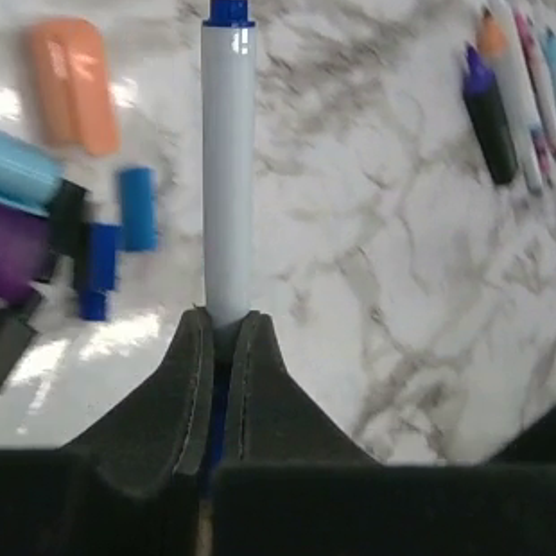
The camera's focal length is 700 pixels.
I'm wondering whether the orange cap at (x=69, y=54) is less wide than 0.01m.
No.
